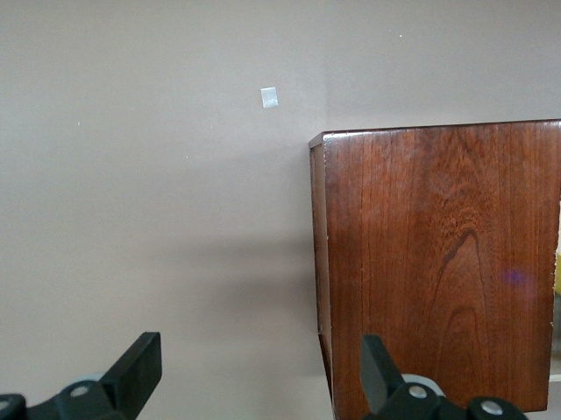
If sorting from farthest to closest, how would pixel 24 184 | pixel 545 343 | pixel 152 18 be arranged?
pixel 24 184
pixel 152 18
pixel 545 343

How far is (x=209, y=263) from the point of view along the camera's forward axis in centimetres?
58.6

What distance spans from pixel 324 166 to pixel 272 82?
0.827 feet

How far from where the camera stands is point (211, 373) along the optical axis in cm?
61.8

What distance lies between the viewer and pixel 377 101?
0.546 m

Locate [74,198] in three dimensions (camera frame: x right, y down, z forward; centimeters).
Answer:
(-35.1, -2.6, 56.6)

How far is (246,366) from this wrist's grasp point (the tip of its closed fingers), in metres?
0.504

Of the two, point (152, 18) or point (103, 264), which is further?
point (103, 264)

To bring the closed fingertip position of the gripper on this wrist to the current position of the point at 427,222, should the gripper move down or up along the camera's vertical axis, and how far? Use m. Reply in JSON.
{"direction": "up", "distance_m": 0.053}

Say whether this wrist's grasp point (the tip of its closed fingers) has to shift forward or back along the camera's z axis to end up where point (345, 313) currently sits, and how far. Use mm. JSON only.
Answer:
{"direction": "forward", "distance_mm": 215}

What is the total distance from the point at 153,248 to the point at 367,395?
51.2 centimetres

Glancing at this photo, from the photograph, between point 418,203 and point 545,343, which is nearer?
point 418,203

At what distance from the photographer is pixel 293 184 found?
56.6cm

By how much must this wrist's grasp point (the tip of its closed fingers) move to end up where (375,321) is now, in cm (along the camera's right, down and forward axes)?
(11.4, 5.9, 21.7)

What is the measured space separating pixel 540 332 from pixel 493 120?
1.107 ft

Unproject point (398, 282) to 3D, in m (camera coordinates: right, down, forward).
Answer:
(0.127, 0.076, 0.374)

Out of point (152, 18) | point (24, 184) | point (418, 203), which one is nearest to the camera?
point (418, 203)

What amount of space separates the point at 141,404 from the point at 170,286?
1.594ft

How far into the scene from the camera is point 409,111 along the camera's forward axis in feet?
1.801

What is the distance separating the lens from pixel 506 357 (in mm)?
391

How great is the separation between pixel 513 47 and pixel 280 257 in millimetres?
506

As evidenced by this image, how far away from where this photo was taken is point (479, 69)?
54.0 centimetres

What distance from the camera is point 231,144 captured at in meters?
0.555

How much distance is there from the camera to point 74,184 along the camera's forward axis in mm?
563

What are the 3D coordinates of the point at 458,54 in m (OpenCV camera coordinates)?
(0.278, -0.254, 0.536)

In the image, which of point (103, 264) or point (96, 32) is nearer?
point (96, 32)

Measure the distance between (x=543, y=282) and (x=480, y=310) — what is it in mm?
75
